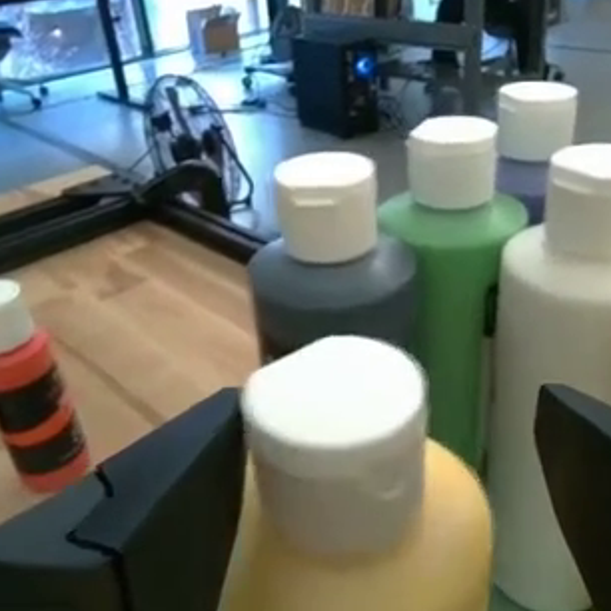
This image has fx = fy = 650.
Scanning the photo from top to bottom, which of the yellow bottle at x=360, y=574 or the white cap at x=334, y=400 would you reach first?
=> the white cap
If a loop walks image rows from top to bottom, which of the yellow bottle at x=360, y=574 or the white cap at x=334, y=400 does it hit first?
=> the white cap
